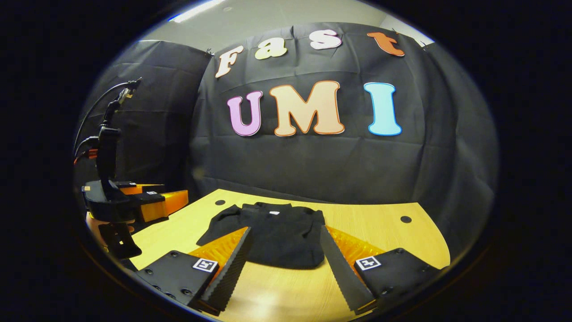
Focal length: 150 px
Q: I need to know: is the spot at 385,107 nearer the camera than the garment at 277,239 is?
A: no
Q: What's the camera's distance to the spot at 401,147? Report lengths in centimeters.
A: 49.0 centimeters
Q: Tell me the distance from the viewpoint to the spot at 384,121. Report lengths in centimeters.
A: 49.9 centimeters
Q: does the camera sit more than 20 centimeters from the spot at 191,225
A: yes
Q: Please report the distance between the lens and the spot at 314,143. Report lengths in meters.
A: 0.669 meters
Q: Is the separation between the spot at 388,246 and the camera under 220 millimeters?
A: no
